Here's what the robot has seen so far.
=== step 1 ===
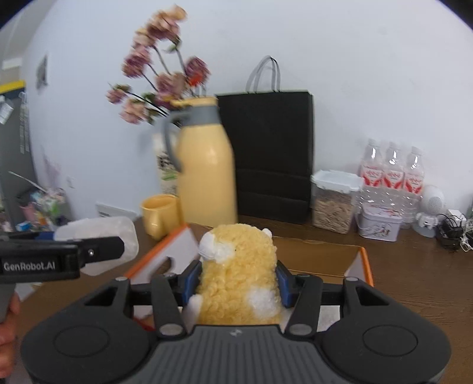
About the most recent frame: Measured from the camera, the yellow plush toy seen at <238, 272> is 0.11 meters away.
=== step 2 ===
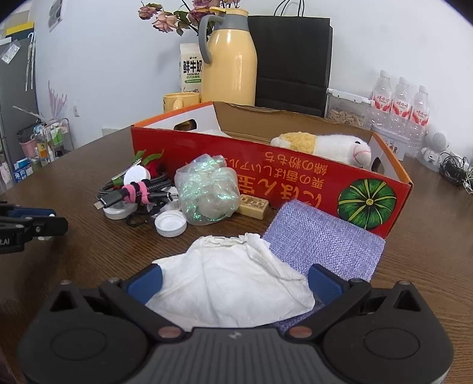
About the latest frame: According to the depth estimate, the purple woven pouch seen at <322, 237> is 0.16 meters from the camera.
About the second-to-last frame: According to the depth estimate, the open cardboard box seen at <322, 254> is 0.35 meters from the camera.
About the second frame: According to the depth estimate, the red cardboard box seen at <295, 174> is 0.21 meters from the camera.
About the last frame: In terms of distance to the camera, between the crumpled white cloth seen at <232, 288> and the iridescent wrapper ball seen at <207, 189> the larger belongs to the iridescent wrapper ball.
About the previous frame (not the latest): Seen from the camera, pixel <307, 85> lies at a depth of 0.50 meters.
